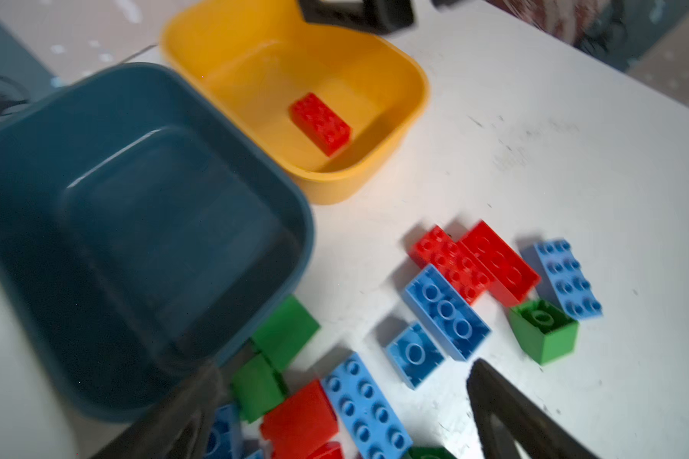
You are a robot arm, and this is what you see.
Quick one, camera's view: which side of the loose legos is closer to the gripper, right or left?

left

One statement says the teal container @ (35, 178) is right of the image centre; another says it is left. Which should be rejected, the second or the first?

the first

